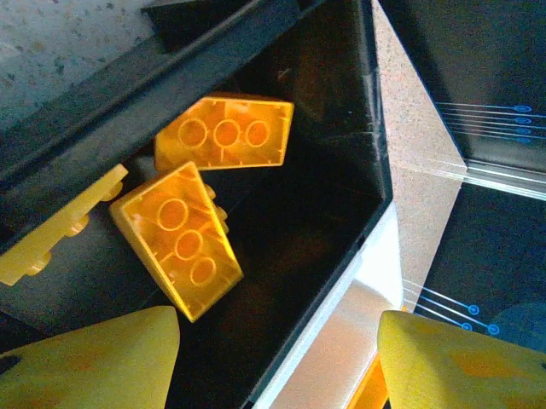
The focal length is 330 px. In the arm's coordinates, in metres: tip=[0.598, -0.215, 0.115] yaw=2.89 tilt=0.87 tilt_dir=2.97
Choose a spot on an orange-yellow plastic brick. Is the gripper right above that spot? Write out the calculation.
Orange-yellow plastic brick: pixel (169, 219)
Spot straight below the gripper: (166, 255)
Gap right in the image: about 0.005 m
Gap up in the image: about 0.013 m
Image right, in the arm's axes = (cos(yaw), sin(yaw)) = (cos(2.89), sin(2.89)) = (-0.969, 0.249)
Image up, in the arm's axes = (-sin(yaw), cos(yaw)) = (-0.249, -0.969)
Move = gap right * image right + gap up * image up = 0.005 * (-0.969, 0.249) + 0.013 * (-0.249, -0.969) = (-0.008, -0.011) m
New position = tip + move = (0.598, -0.215) + (-0.008, -0.011) = (0.590, -0.226) m
Distance to move = sqrt((-0.008)^2 + (-0.011)^2) = 0.014 m
Lined up (within 0.02 m)? 0.014 < 0.02, so yes
